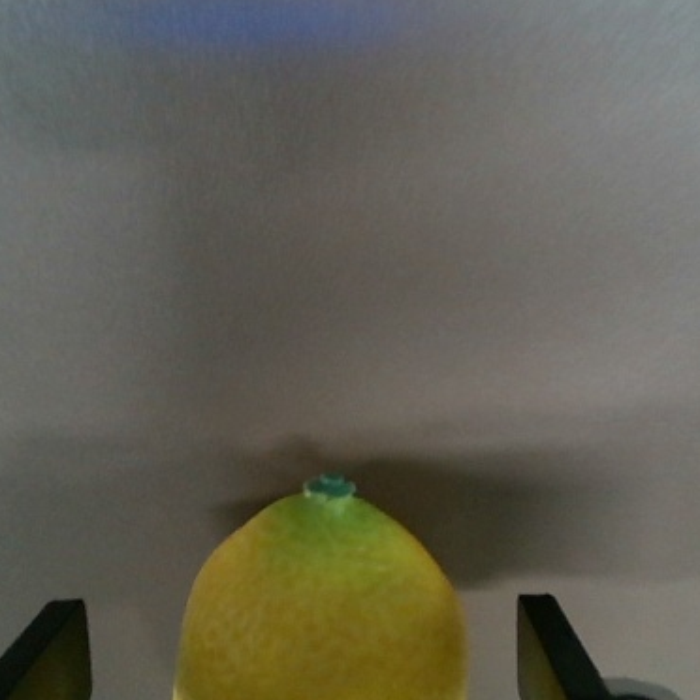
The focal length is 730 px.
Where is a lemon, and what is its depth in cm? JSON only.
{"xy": [320, 663], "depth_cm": 12.6}
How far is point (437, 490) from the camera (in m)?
0.16
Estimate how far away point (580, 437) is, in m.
0.15
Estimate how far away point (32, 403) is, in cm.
16.3
